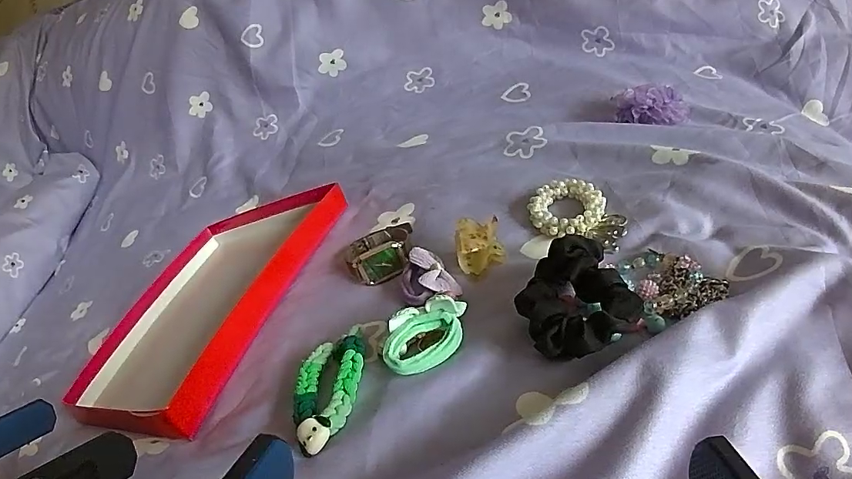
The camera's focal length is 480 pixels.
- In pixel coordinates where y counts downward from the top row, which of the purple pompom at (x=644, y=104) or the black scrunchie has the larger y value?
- the black scrunchie
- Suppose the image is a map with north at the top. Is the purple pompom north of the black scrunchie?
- yes
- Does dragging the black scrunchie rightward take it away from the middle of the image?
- yes
